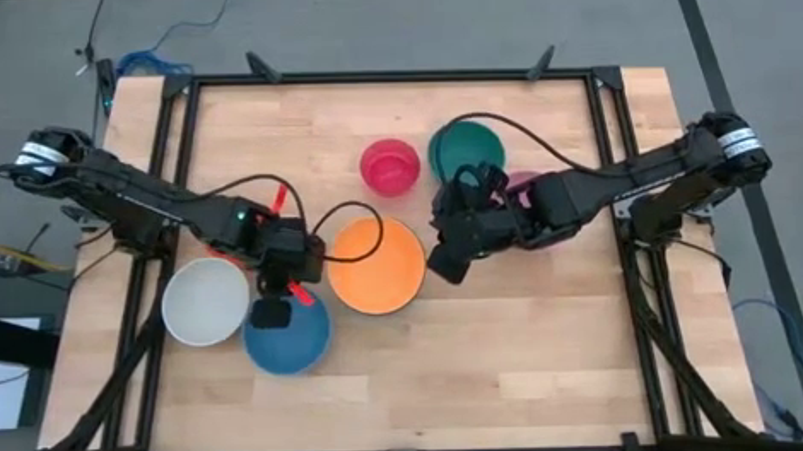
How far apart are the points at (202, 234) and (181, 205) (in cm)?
4.7
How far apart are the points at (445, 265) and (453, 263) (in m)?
0.015
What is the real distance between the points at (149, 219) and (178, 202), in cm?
22.6
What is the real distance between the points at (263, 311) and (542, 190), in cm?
46.6
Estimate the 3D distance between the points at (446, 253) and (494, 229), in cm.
12.8
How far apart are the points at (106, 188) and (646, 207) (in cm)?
81.3
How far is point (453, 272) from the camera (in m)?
0.767
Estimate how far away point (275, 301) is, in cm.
84.7
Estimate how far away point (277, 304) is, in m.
0.843
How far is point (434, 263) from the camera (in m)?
0.760
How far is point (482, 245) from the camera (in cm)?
65.0
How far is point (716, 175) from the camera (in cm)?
66.1
